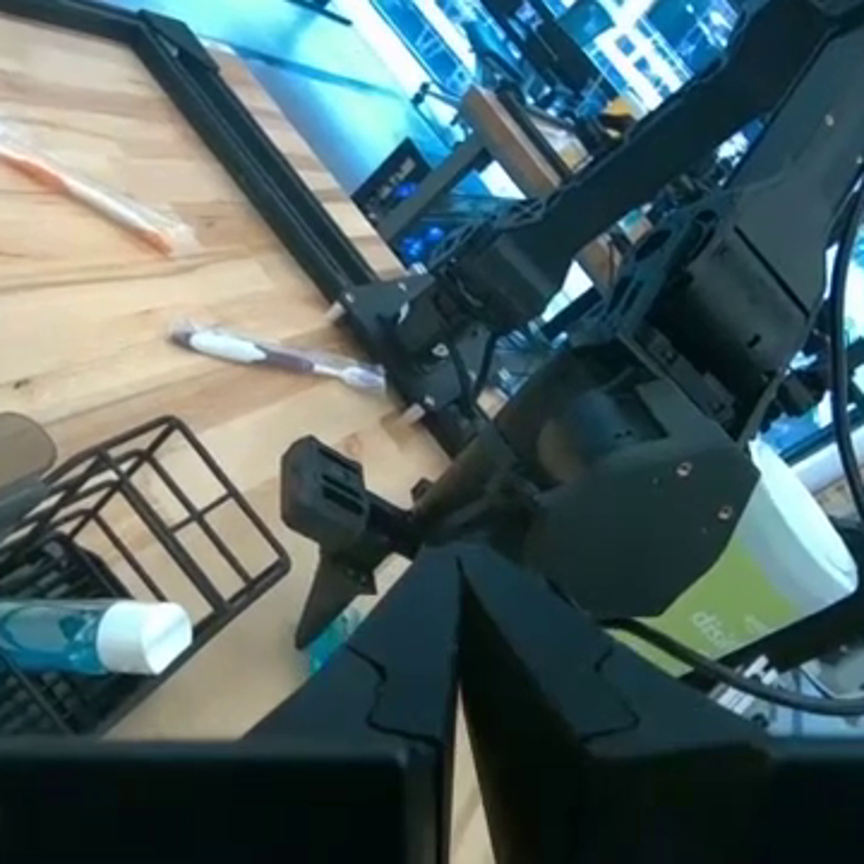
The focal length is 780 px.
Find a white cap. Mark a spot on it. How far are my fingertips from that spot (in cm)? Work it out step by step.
Where the fingertips would meet: pixel (463, 575), depth ≈ 11.0 cm
White cap: pixel (142, 627), depth ≈ 24.1 cm
Ahead = object depth − fingertip depth = 24.1 − 11.0 = 13.1 cm
Right of the fingertips ≈ -8.7 cm
Down from the fingertips ≈ 3.9 cm
Straight-line distance = √(ahead² + right² + down²) = √(13.1² + (-8.7)² + 3.9²) = 16.2 cm
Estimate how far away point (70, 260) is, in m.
0.463
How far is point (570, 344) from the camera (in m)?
0.344
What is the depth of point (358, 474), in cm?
36.6
